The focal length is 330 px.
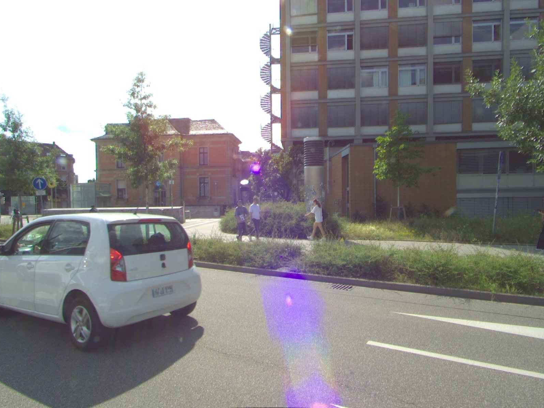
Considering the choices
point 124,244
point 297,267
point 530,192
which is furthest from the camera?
point 530,192

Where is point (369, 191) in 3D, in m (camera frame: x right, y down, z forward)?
(6.16, -0.74, 21.29)

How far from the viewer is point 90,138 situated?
48254 millimetres

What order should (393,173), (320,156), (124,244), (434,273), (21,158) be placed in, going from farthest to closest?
(21,158), (393,173), (320,156), (434,273), (124,244)

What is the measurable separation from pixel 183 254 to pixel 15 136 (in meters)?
19.4

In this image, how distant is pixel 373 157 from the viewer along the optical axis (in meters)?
21.2

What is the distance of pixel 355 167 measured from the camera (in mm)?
21385

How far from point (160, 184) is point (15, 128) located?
11961 millimetres

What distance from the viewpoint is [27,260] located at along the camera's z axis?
13.8ft

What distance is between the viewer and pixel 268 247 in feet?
29.6

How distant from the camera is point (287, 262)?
335 inches

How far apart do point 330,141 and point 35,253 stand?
2515cm

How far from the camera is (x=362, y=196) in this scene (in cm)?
2134

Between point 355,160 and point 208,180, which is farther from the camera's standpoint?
point 208,180

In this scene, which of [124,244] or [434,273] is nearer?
[124,244]

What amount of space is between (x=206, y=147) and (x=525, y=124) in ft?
141

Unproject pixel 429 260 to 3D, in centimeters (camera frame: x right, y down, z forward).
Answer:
(309, 107, 656)

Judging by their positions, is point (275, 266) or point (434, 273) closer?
point (434, 273)

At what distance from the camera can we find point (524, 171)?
2028 centimetres

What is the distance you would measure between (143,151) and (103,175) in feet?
136

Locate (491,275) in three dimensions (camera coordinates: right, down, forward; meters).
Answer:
(4.07, 1.27, 6.21)

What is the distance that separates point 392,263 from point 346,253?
1.06 meters

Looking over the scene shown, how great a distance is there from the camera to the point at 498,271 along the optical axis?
6.23 metres
